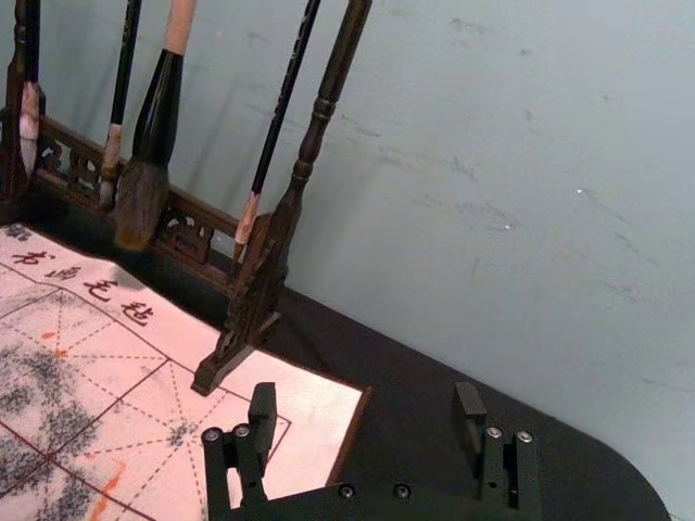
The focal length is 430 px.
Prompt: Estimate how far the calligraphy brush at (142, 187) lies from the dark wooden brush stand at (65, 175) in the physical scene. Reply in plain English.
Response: About 17.4 centimetres apart.

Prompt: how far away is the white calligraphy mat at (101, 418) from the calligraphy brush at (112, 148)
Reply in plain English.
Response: They're about 18.4 centimetres apart.

